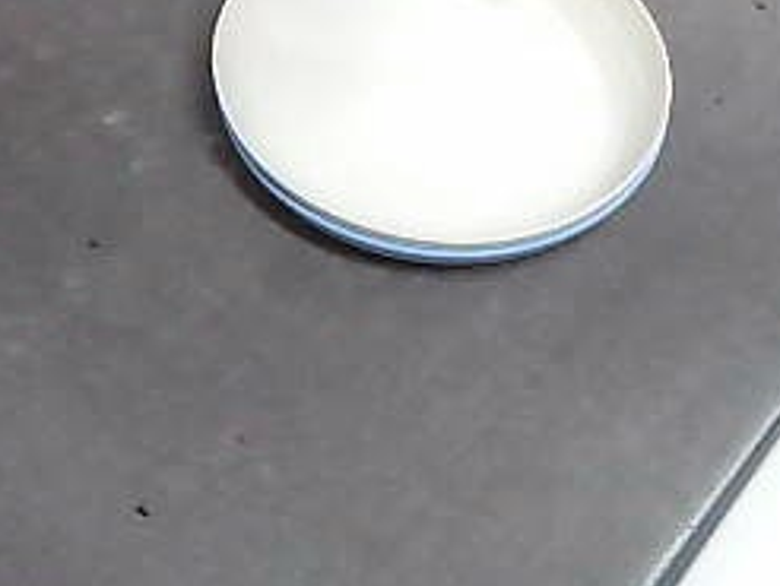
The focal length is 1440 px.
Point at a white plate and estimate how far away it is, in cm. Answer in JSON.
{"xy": [442, 80], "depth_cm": 65.4}
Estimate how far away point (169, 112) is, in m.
0.634
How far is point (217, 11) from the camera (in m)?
0.681
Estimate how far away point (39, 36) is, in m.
0.656
